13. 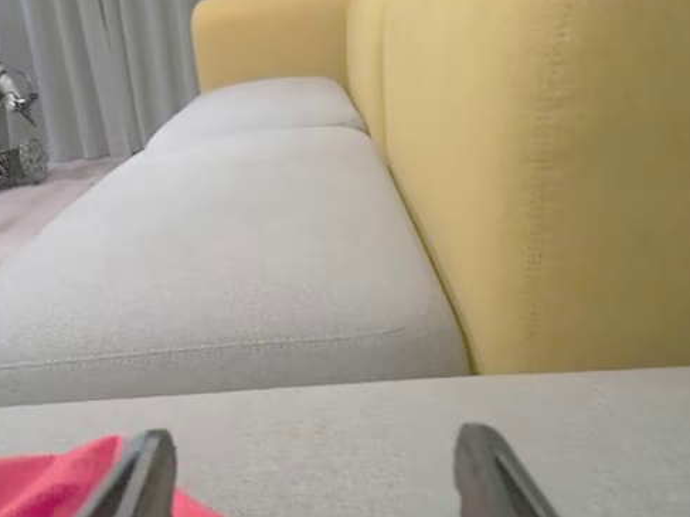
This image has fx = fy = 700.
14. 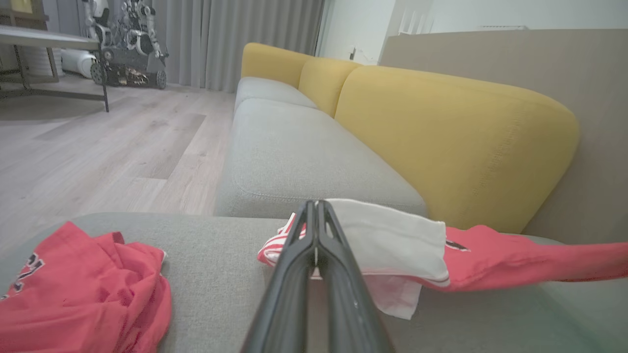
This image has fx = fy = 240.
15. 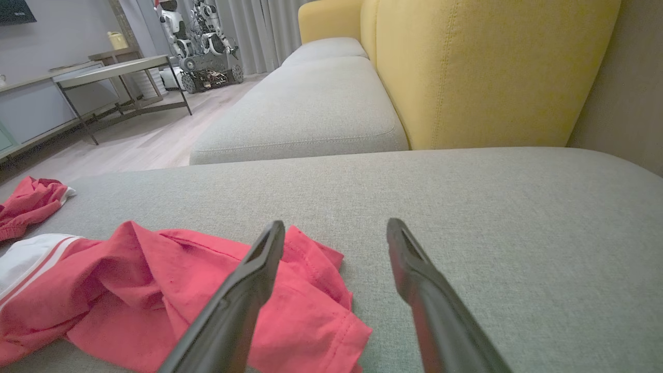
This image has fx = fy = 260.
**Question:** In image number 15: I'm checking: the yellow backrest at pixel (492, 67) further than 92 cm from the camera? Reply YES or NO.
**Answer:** NO.

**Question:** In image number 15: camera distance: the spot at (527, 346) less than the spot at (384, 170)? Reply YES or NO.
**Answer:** YES.

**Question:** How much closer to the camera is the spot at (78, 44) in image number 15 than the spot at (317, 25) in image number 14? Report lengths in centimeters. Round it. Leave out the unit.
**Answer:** 91

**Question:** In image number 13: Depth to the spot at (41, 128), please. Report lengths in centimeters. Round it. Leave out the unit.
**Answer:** 365

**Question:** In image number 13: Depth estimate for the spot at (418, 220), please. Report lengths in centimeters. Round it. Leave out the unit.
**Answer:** 99

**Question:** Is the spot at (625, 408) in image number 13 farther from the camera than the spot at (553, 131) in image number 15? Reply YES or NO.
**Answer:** NO.

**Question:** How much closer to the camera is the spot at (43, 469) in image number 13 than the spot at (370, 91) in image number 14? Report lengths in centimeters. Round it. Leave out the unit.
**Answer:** 88

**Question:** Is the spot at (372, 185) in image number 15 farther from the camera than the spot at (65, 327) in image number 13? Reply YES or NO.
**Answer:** NO.

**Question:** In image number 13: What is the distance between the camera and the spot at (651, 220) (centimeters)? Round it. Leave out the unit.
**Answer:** 54

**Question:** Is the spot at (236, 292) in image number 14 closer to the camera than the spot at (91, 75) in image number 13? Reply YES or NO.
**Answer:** YES.

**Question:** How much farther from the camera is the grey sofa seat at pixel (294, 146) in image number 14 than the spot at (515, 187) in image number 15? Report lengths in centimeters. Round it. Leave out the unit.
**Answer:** 44

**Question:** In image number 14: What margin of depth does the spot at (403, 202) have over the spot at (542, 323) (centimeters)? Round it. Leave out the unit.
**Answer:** 35

